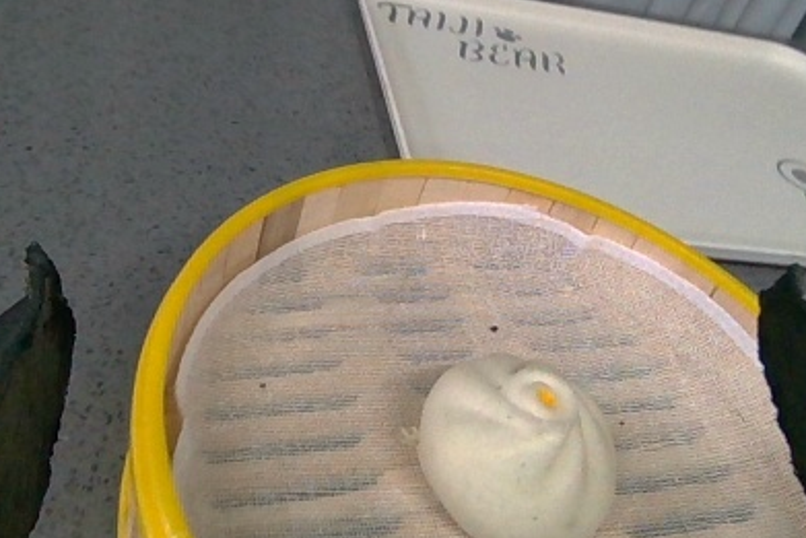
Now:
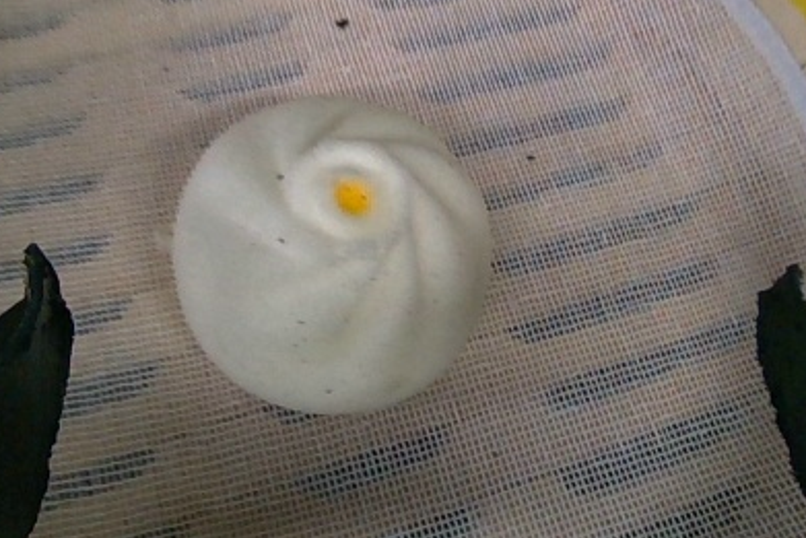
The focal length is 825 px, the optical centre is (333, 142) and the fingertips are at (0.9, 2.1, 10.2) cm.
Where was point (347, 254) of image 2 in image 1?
[548, 428]
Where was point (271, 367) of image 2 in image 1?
[501, 496]
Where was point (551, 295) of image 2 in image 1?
[648, 510]
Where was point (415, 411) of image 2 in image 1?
out of view
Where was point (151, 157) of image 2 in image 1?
[386, 390]
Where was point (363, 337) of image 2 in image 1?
[558, 480]
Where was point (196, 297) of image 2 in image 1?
[441, 464]
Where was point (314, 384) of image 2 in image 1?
[527, 511]
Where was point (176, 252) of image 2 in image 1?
[422, 440]
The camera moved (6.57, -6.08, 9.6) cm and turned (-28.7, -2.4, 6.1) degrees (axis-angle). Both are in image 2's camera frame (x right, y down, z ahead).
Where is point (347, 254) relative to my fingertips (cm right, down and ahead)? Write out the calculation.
Same point in image 1: (548, 428)
Lens distortion: small
Without the rotation = (548, 428) rotated by (28.7, 2.4, -6.1) degrees = (584, -21)
Parallax in y = -21 - 254 = -275 px
Pixels from centre = -21 - 142 = -163 px
Depth = (focal length * move down - pixels from centre * move ahead) / parallax = (825 * (-6.08) - (-163) * 9.6) / (-275) = (-5016 - (-1564.8)) / (-275) = -3451.2 / (-275) = 12.5 cm
Right of the camera = (x - centre x) * depth / focal length = (347 - 333) * 12.5 / 825 = 0.2 cm
Down from the camera = (y - centre y) * depth / focal length = (254 - 142) * 12.5 / 825 = 1.7 cm
Offset = (right, down, depth) - fingertips = (0.2, 1.7, 12.5) - (0.9, 2.1, 10.2) = (-0.7, -0.4, 2.3) cm
Would the fingertips close on that exact spot? no
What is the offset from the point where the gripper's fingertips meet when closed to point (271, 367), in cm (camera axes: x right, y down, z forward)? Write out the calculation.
Same point in image 1: (501, 496)
Lens distortion: small
Without the rotation = (501, 496) rotated by (28.7, 2.4, -6.1) degrees = (537, 45)
Parallax in y = 45 - 367 = -322 px
Pixels from centre = 45 - 142 = -97 px
Depth = (focal length * move down - pixels from centre * move ahead) / parallax = (825 * (-6.08) - (-97) * 9.6) / (-322) = (-5016 - (-931.2)) / (-322) = -4084.8 / (-322) = 12.7 cm
Right of the camera = (x - centre x) * depth / focal length = (271 - 333) * 12.7 / 825 = -1.0 cm
Down from the camera = (y - centre y) * depth / focal length = (367 - 142) * 12.7 / 825 = 3.5 cm
Offset = (right, down, depth) - fingertips = (-1.0, 3.5, 12.7) - (0.9, 2.1, 10.2) = (-1.9, 1.4, 2.5) cm
Would the fingertips close on that exact spot? no
